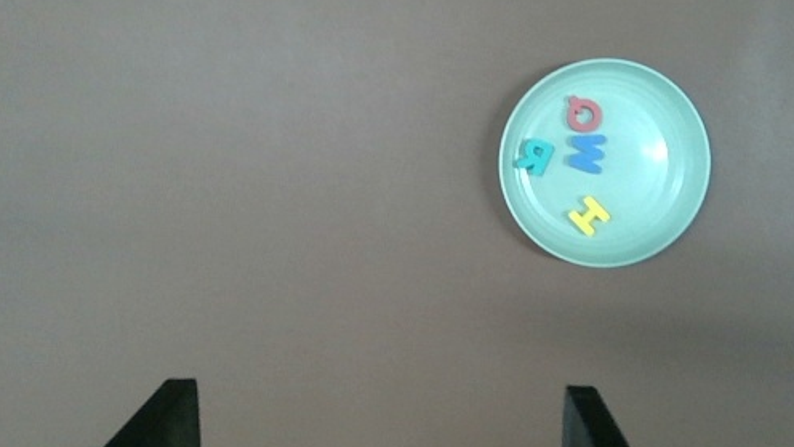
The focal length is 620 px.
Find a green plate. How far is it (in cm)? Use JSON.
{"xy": [605, 154], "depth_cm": 61.2}
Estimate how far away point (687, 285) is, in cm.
62.0
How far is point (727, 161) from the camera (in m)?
0.611
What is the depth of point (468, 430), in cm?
64.2
